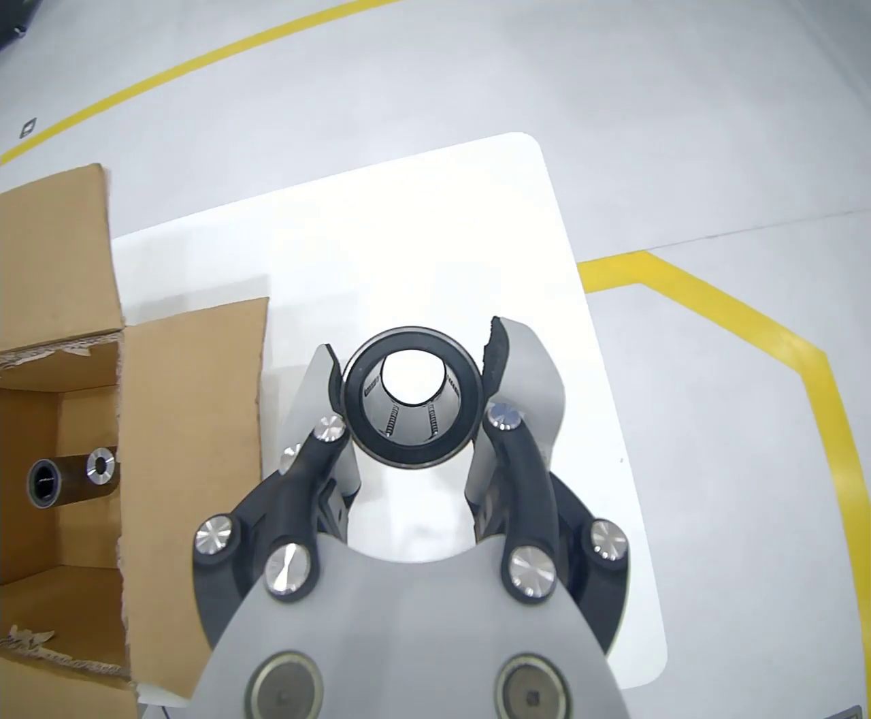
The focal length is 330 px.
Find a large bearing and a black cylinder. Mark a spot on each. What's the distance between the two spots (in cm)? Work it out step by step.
Large bearing: at (397, 433), depth ~ 11.5 cm
Black cylinder: at (73, 478), depth ~ 31.2 cm
Difference across the image ~ 37.3 cm
Depth difference = 31.2 - 11.5 = 19.7 cm
Straight-line distance = sqrt(difference across the image**2 + depth difference**2) = sqrt(37.3**2 + 19.7**2) = 42.2 cm
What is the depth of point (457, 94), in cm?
115.7
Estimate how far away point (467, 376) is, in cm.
10.8
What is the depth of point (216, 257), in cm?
41.3
